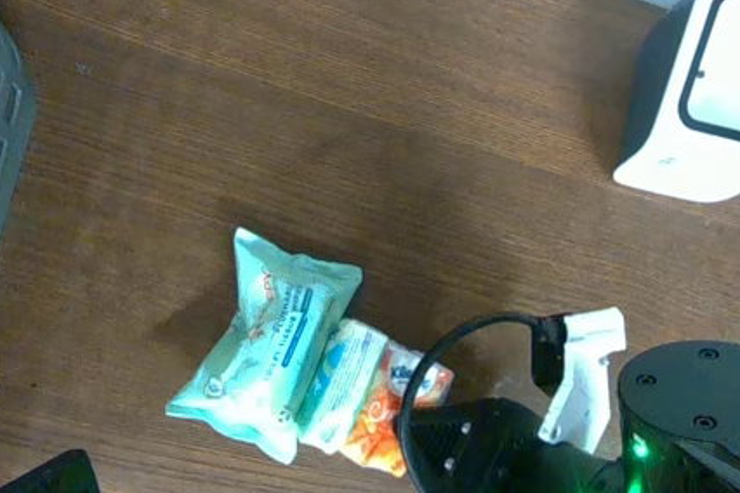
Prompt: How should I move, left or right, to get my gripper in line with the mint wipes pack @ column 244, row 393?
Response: Relative to my fingers, the mint wipes pack @ column 244, row 393 is on my left.

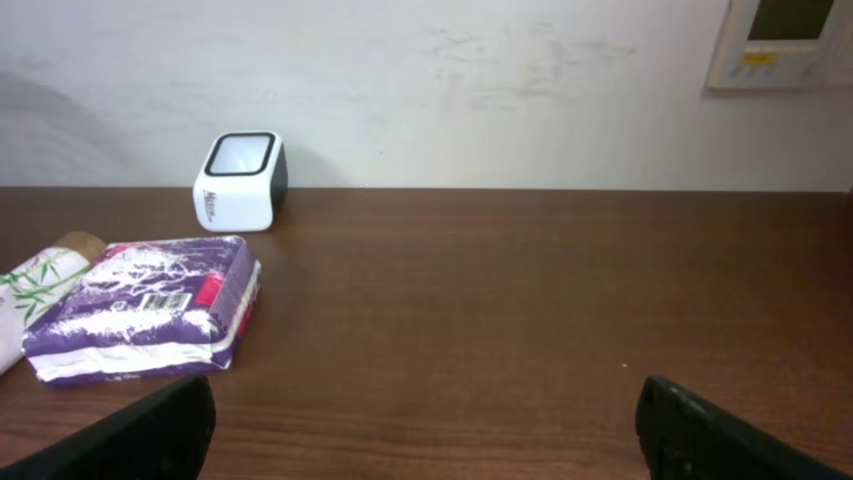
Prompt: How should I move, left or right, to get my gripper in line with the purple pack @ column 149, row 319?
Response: Relative to my fingers, the purple pack @ column 149, row 319 is on my left.

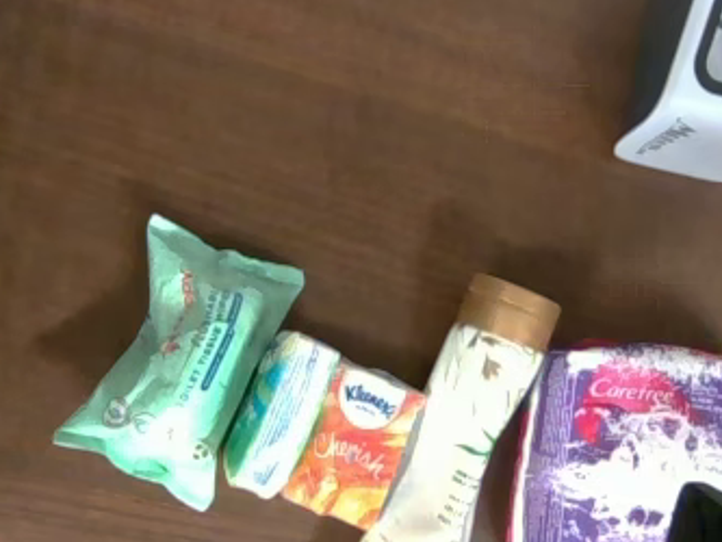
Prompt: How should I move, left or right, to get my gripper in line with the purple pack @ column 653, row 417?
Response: Relative to my fingers, the purple pack @ column 653, row 417 is on my right.

